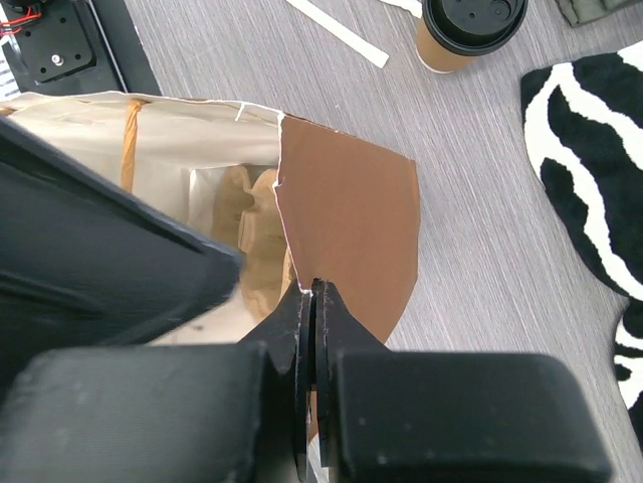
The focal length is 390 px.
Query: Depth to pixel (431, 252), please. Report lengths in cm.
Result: It's roughly 44.1 centimeters from the lens.
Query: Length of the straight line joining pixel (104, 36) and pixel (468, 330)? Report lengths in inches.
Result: Looks like 20.5 inches.
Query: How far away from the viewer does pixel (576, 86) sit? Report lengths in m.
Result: Roughly 0.399 meters.
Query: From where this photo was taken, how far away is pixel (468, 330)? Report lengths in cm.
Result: Depth: 44.7 centimeters.
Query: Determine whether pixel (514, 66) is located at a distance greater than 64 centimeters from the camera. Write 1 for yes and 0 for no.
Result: 0
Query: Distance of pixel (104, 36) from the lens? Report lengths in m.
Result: 0.428 meters from the camera.
